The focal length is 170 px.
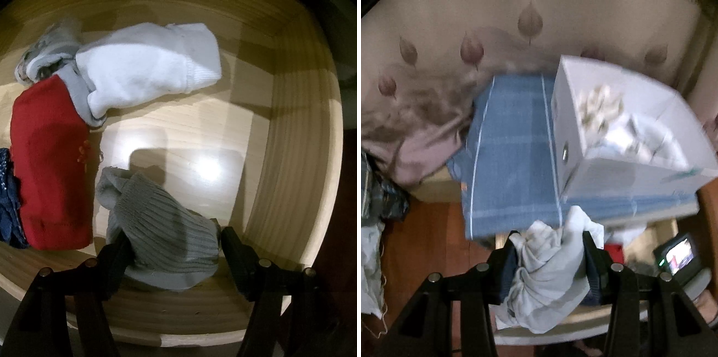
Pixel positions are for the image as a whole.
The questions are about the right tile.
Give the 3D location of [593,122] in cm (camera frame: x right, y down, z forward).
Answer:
(8.3, -8.9, 24.7)

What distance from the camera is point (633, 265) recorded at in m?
0.330

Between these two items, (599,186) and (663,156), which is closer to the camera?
(599,186)

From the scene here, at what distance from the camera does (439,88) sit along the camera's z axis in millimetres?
358

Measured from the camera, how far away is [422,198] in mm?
616

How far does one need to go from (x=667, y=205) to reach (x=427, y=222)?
881 mm

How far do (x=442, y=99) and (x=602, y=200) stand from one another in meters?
0.495

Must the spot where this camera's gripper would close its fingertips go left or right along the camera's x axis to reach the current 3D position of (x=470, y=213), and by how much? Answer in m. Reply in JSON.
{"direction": "left", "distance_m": 0.109}

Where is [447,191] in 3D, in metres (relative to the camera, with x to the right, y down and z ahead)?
(-0.351, 0.045, 0.576)

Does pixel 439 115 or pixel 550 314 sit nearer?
pixel 550 314

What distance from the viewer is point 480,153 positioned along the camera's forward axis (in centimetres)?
27.7

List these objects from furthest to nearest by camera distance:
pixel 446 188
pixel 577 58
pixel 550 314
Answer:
pixel 446 188 > pixel 577 58 > pixel 550 314

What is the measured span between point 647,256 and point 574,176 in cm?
34.9

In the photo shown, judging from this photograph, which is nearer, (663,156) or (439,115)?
(663,156)

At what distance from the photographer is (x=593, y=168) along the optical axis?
0.173 metres

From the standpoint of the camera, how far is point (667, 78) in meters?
0.290

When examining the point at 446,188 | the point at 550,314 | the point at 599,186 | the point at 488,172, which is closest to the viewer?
the point at 550,314

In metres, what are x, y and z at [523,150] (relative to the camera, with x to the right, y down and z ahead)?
(-0.027, -0.047, 0.283)

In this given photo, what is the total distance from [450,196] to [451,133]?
263 mm

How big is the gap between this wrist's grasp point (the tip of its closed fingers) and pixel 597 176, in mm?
97

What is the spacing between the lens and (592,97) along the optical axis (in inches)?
9.88

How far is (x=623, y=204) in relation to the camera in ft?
0.813

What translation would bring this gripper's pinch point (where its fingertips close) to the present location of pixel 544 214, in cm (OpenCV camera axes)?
(-0.1, 0.8, 10.3)

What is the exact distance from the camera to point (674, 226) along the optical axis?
30.8cm

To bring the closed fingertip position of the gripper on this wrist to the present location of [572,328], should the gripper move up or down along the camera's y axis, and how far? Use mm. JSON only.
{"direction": "down", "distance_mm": 212}

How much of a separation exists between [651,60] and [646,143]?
0.712 ft

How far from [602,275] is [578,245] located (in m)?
0.029
